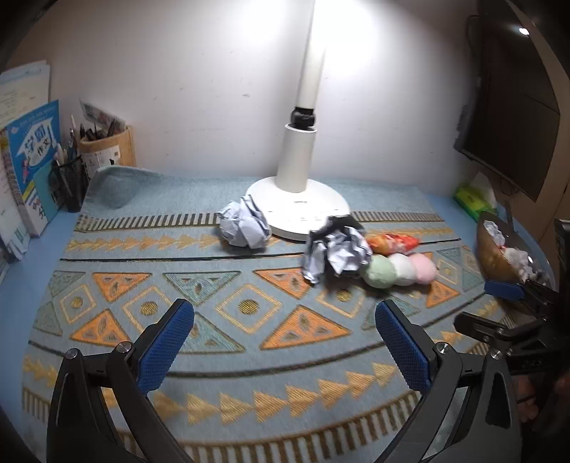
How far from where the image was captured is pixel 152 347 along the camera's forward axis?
6.4 cm

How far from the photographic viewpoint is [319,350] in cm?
17.1

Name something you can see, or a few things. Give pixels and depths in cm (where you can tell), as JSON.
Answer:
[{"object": "green tissue pack", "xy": [476, 199]}, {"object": "patterned mat", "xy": [214, 321], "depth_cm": 17.9}, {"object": "dark monitor", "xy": [513, 118]}, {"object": "white lamp", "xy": [298, 199], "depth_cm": 31.9}]

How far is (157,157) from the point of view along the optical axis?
1.022ft

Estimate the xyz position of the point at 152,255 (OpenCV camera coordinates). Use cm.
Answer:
(-15.1, 2.0, 22.2)

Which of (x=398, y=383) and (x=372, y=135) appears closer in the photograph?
(x=398, y=383)

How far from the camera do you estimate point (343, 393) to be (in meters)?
0.14

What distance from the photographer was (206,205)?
1.006 feet

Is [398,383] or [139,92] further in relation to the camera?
[139,92]

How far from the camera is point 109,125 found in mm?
207

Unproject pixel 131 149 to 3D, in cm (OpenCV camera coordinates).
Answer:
(-23.4, -13.6, 25.9)

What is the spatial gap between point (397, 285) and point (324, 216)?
0.13m

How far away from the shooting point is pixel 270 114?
0.32 metres

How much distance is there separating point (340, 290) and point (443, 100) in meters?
0.47

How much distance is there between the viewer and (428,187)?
0.47 meters

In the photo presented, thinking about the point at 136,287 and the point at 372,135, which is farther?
the point at 372,135

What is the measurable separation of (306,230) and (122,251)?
233 mm

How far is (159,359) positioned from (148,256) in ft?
0.62
